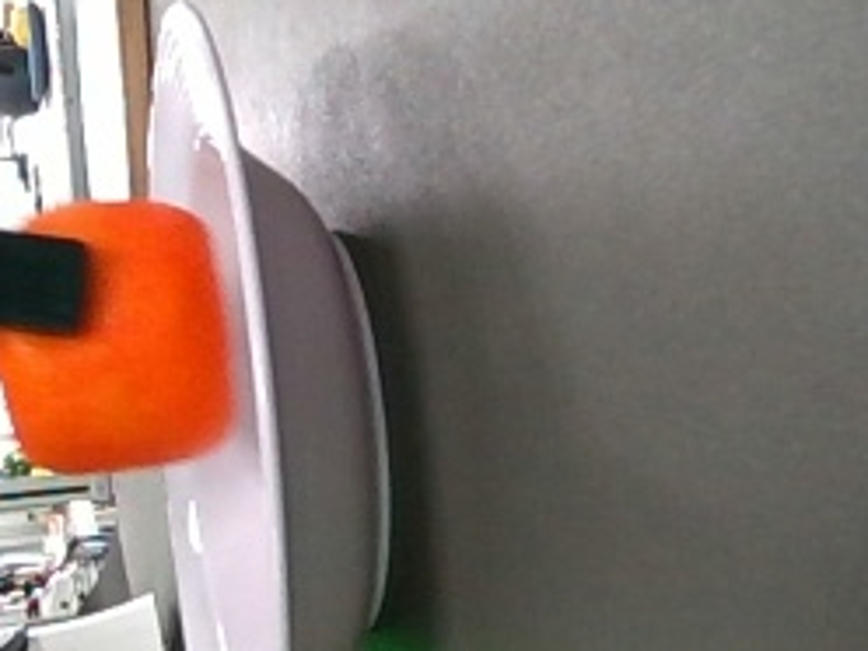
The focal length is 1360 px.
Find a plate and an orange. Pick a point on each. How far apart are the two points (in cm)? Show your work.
Plate: at (320, 439), depth ≈ 27.2 cm
Orange: at (113, 330), depth ≈ 31.9 cm
Gap in the image plane ≈ 6.1 cm
Depth gap = 31.9 - 27.2 = 4.7 cm
Total distance = √(gap in the image plane² + depth gap²) = √(6.1² + 4.7²) = 7.7 cm
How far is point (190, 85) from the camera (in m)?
0.325
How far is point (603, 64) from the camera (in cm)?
18.3
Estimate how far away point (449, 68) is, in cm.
24.3
